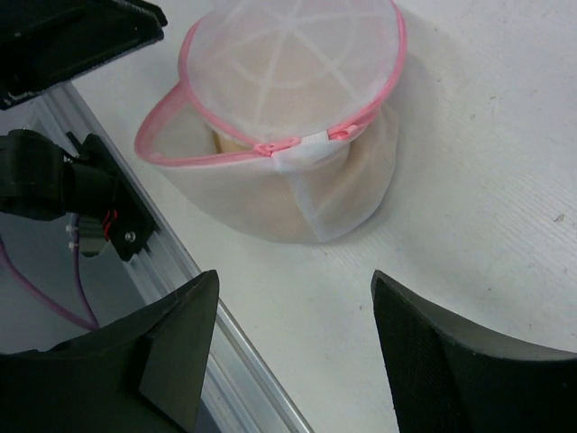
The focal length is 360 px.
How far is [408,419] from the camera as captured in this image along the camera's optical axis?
0.099 metres

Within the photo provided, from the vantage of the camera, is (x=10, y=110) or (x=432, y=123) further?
(x=10, y=110)

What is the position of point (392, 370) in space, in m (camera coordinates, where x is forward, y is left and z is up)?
(0.116, -0.032, -0.049)

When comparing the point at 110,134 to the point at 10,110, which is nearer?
the point at 110,134

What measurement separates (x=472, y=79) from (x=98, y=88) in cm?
51.1

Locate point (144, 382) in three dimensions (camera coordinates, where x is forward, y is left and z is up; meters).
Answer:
(0.076, 0.033, -0.035)

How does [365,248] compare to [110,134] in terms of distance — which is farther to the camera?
[110,134]

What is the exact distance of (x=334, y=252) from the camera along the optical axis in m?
0.323

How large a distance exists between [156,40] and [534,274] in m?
0.283

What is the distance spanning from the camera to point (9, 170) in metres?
0.346

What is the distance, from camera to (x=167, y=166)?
22.3 centimetres

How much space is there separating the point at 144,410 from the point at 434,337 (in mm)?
66

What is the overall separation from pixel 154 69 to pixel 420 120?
1.172 feet

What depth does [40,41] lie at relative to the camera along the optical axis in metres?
0.171

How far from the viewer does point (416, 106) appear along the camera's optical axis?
0.968 ft

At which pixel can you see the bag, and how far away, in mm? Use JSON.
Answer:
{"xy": [288, 81], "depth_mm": 231}

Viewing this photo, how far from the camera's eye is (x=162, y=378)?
0.283ft

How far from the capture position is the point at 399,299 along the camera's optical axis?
0.354 ft
